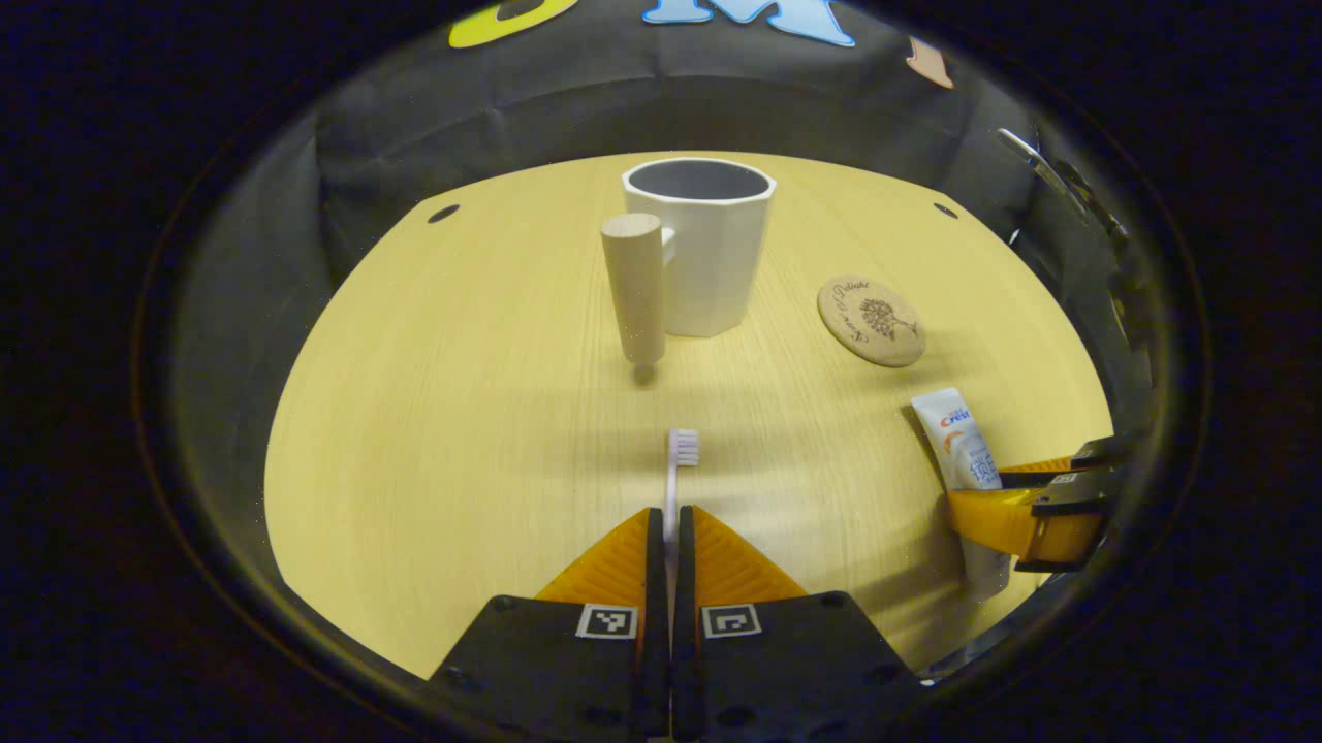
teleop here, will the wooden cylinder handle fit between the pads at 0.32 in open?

No.

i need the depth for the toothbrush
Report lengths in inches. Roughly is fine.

Maybe 6 in.

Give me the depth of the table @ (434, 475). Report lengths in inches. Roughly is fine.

It's 6 in away.

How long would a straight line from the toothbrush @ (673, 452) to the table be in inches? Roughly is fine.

Somewhere around 6 in.

